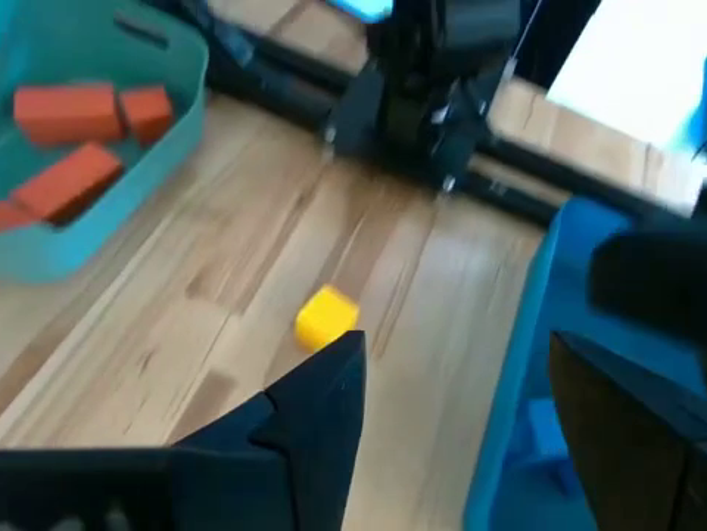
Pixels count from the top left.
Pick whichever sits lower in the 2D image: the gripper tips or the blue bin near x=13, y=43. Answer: the gripper tips
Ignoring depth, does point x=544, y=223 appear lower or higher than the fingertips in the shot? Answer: higher
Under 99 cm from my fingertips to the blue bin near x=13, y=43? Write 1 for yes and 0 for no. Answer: 1
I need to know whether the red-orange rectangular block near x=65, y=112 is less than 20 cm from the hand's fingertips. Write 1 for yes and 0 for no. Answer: 0
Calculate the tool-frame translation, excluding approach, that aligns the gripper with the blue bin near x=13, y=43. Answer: left 29.8 cm and up 8.5 cm
